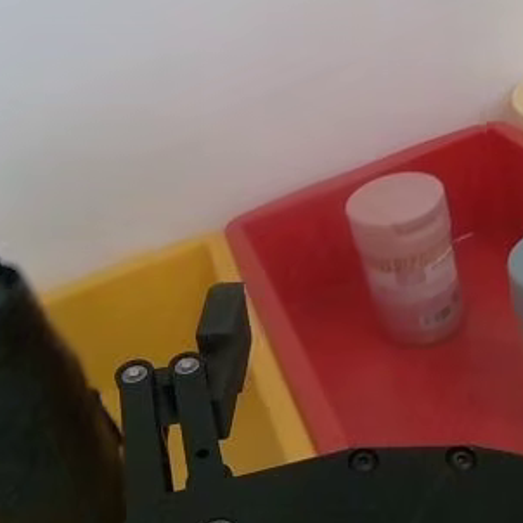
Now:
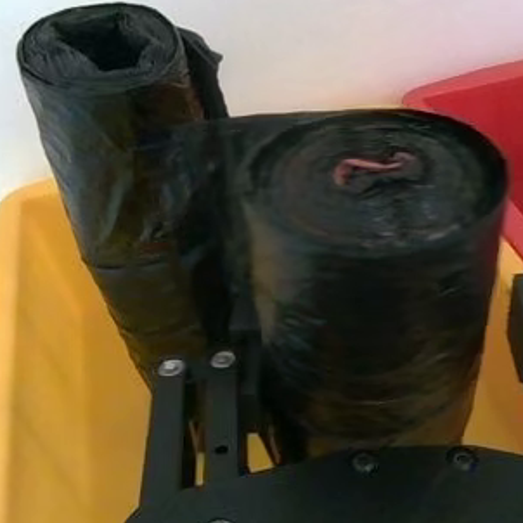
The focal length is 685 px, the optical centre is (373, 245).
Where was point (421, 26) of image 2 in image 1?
[235, 166]
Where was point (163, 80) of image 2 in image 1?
out of view
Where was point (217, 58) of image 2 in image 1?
out of view
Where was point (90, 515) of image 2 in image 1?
out of view
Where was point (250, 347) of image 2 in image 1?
on the gripper
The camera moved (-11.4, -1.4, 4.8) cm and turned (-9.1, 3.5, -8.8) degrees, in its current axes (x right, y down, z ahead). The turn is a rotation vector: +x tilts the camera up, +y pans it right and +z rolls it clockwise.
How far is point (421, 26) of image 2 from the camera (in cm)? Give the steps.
Same point in image 1: (235, 166)
Lens distortion: small
With the camera's turn undone = (235, 166) rotated by (9.1, -3.5, 8.8) degrees = (208, 26)
Parallax in x = 208 - 421 = -213 px
Pixels from centre = 208 - 373 = -165 px
Depth = (focal length * move right - pixels from centre * move ahead) / parallax = (685 * (-11.4) - (-165) * 4.8) / (-213) = (-7809 - (-792)) / (-213) = -7017 / (-213) = 32.9 cm
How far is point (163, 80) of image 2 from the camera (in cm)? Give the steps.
Same point in image 1: out of view, so can't triangulate
Depth by eye ≈ 16.5 cm
